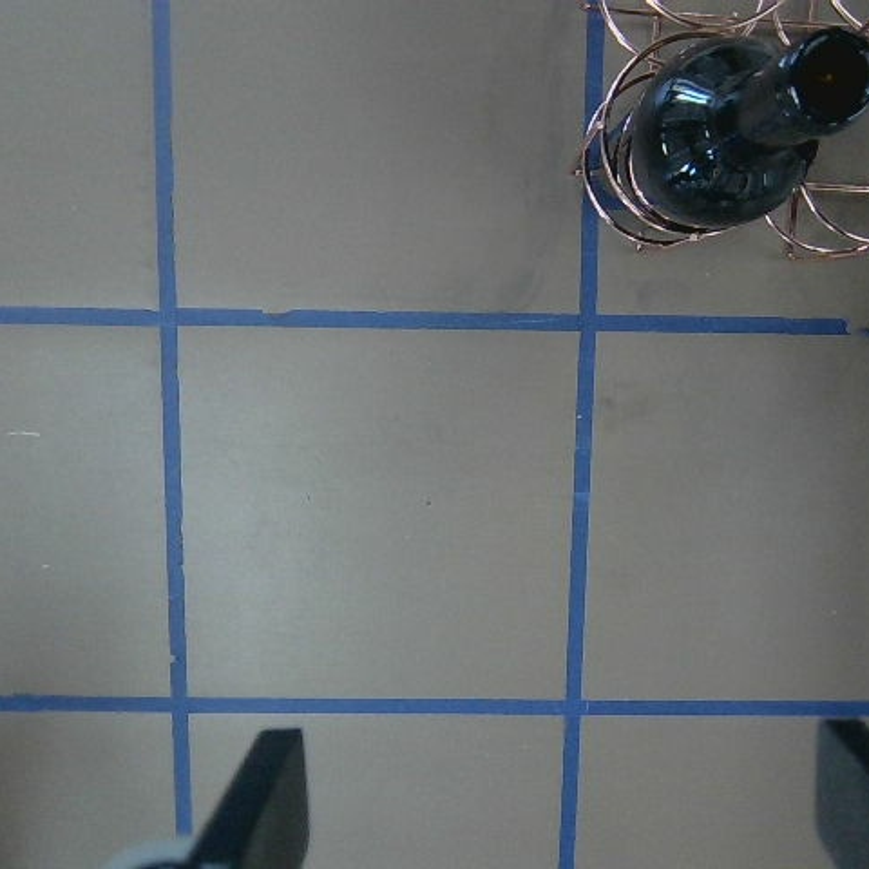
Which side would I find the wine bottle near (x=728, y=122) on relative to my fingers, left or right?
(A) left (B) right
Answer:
(B)
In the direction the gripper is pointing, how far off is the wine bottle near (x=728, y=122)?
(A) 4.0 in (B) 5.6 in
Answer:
(B)
